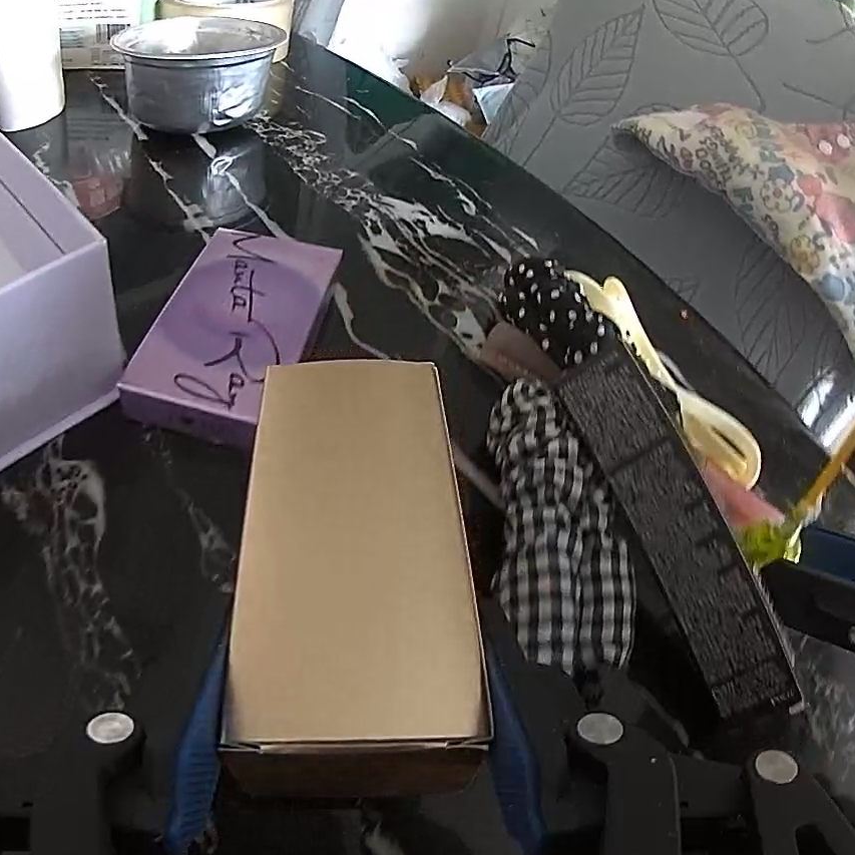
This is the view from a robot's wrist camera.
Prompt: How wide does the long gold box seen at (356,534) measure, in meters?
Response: approx. 0.039 m

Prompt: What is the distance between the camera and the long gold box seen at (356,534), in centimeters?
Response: approx. 10.4 cm

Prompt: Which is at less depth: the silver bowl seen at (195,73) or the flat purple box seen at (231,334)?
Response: the flat purple box

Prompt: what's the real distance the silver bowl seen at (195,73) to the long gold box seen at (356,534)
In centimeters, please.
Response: approx. 26.5 cm

